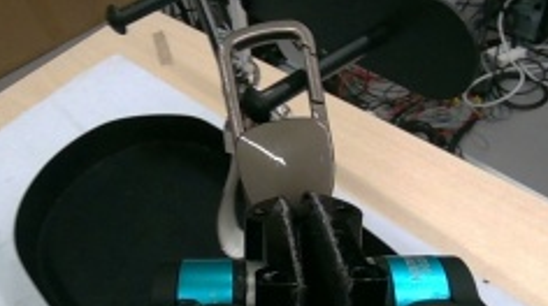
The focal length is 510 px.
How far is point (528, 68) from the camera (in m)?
1.24
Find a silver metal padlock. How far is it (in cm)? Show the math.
Pixel: (282, 151)
Edges: (261, 23), (289, 200)
Span in the image = √((289 - 261)² + (200 - 23)²) = 179 px
True span ≈ 3.7 cm
Distance from the camera = focal length · true span / span in the image = 510 · 3.7 / 179 = 10.5 cm
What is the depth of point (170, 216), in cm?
34.3
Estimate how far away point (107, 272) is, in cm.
32.6
